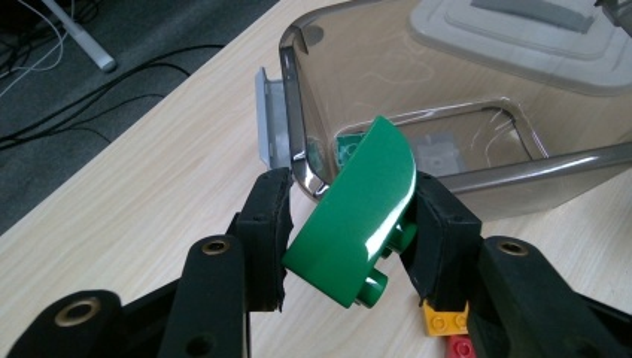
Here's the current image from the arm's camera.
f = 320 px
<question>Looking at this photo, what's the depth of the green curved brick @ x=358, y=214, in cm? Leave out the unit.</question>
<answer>8.8</answer>
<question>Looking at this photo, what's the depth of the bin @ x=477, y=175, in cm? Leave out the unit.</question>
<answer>16.3</answer>
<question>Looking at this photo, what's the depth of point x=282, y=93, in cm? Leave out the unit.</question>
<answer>24.0</answer>
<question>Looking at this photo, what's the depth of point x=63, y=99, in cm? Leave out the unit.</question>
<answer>142.3</answer>
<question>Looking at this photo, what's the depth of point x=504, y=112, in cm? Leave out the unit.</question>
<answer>32.4</answer>
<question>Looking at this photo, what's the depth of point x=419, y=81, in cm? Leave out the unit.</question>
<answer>30.7</answer>
